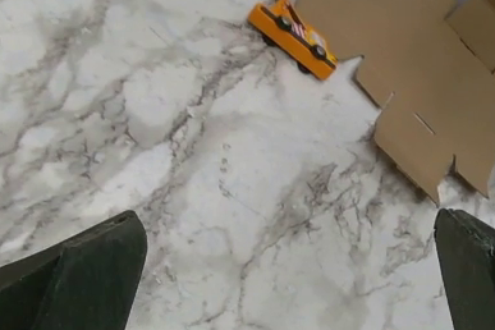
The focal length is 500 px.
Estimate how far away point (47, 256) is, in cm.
10.3
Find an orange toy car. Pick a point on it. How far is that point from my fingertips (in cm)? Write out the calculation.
Where the fingertips would meet: pixel (289, 221), depth ~ 14.9 cm
Orange toy car: pixel (279, 24), depth ~ 42.8 cm
Ahead = object depth - fingertip depth = 42.8 - 14.9 = 27.9 cm
Right of the fingertips ~ -2.3 cm
Down from the fingertips ~ -13.3 cm
Total distance = sqrt(ahead**2 + right**2 + down**2) = sqrt(27.9**2 + (-2.3)**2 + (-13.3)**2) = 31.0 cm
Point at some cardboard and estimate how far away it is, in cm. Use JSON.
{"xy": [444, 72], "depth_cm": 58.4}
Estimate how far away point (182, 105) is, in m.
0.370
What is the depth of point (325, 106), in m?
0.453
